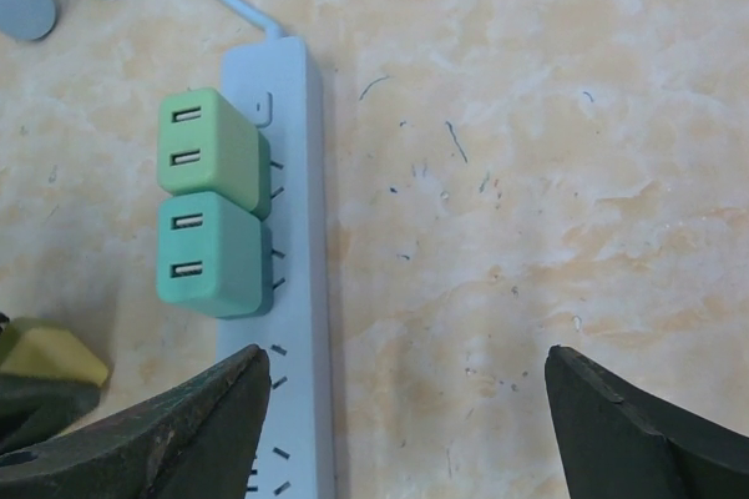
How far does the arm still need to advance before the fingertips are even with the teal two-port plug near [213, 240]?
54 mm
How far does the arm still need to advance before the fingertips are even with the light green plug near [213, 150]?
85 mm
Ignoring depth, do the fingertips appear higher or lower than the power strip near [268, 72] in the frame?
lower
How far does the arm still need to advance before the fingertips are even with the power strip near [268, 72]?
161 mm
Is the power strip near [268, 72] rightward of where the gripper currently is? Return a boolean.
false
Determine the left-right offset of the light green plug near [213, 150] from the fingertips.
left: 74 mm
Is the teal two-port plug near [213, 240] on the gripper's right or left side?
left
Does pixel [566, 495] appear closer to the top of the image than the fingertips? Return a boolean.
false
